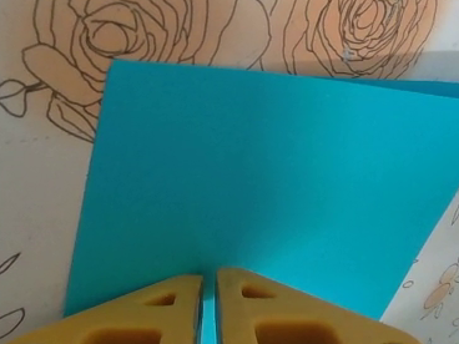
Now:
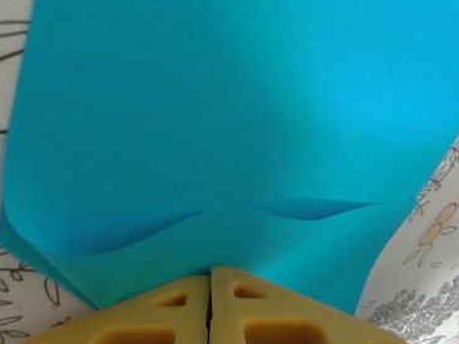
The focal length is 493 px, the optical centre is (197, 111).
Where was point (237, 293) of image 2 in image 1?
on the gripper
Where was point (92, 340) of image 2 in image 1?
on the gripper
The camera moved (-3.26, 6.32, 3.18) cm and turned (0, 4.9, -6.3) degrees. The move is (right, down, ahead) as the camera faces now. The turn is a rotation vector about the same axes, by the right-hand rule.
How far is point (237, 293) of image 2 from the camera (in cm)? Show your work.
Same point in image 1: it moves with the camera, so can't triangulate
Depth: about 8.2 cm
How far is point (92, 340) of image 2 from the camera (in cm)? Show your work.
Same point in image 1: it moves with the camera, so can't triangulate
Depth: about 6.6 cm
